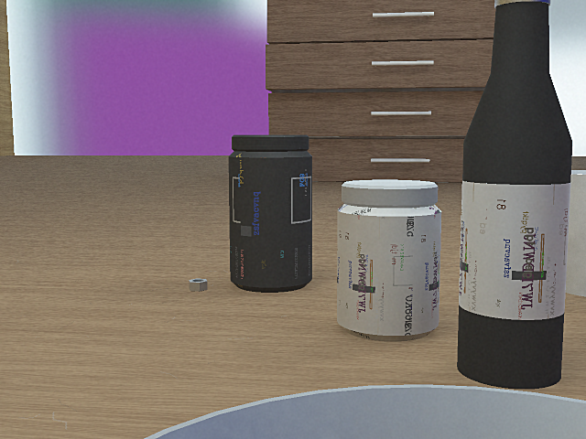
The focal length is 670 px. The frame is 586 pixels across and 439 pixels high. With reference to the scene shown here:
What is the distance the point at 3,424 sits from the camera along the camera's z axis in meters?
0.331

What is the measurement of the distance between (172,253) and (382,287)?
16.30 inches

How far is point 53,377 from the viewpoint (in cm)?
39.6

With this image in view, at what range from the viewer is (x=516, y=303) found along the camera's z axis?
14.57 inches

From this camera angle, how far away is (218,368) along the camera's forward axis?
411 mm

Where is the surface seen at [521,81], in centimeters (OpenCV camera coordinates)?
(12.5, -7.5, 36.7)

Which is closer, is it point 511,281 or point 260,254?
point 511,281

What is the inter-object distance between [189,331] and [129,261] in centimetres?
30.0

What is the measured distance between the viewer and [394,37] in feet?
6.215

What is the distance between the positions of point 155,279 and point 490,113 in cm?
40.2

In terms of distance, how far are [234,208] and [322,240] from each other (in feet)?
1.061

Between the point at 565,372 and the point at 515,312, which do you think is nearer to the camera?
the point at 515,312

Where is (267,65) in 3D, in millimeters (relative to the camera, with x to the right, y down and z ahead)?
(-72, -443, 1924)

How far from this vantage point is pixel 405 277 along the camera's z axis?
0.452 meters

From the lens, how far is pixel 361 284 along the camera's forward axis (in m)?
0.460

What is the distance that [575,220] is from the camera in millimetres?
583
